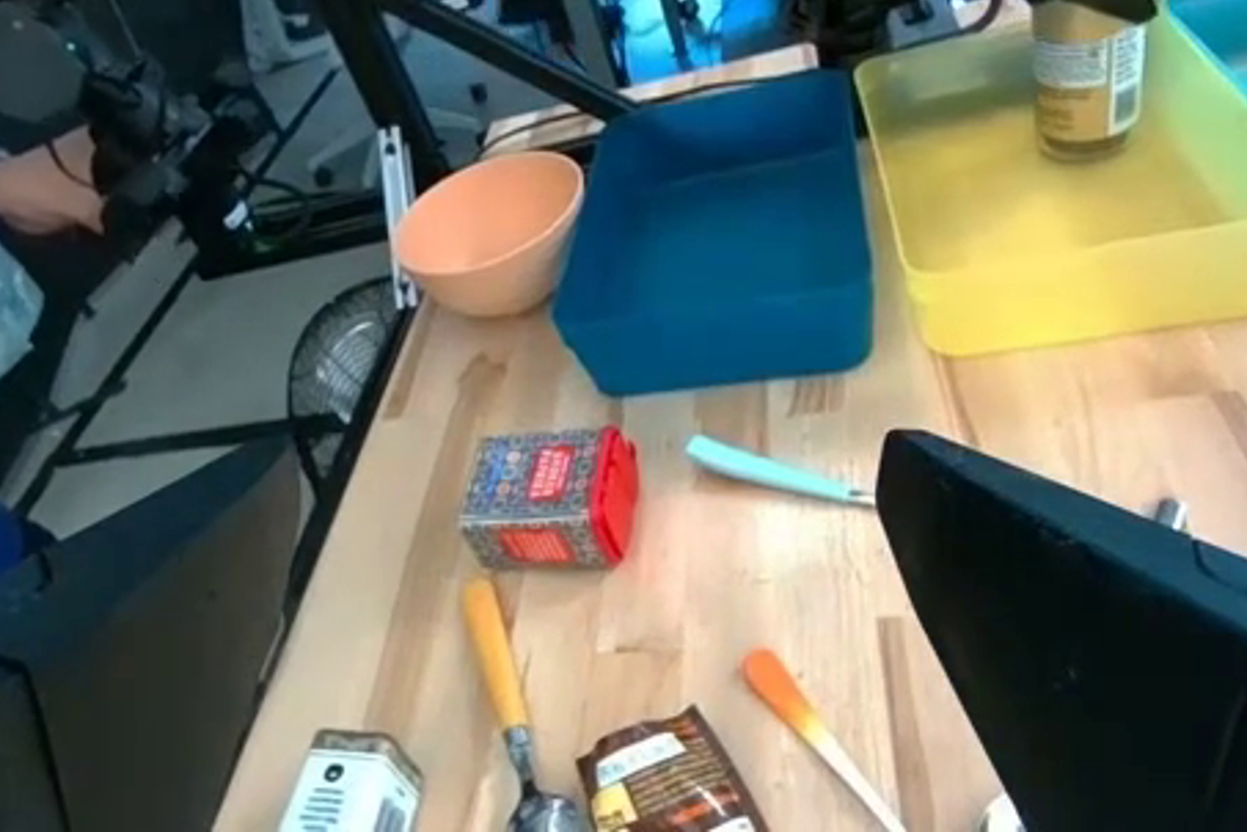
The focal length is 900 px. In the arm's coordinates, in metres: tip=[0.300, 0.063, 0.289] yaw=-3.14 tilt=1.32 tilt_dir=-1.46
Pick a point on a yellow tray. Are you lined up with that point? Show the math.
Yellow tray: at (1110, 265)
Spot straight below the gripper: below the picture
Offset right in the picture ≈ 0.189 m
Offset up in the picture ≈ 0.285 m
Picture right, in the arm's axes = (cos(yaw), sin(yaw)) = (cos(-3.14), sin(-3.14)) = (-1.000, -0.002)
Picture up, in the arm's axes = (-sin(yaw), cos(yaw)) = (0.002, -1.000)
Move = offset right · picture right + offset up · picture up = 0.189 · (-1.000, -0.002) + 0.285 · (0.002, -1.000) = (-0.188, -0.285) m
Goal = tip + move = (0.300, 0.063) + (-0.188, -0.285) = (0.112, -0.222) m
Length of the move = √((-0.188)² + (-0.285)²) = 0.341 m
Lined up (within 0.02 m)? 0.341 ≥ 0.02, so no
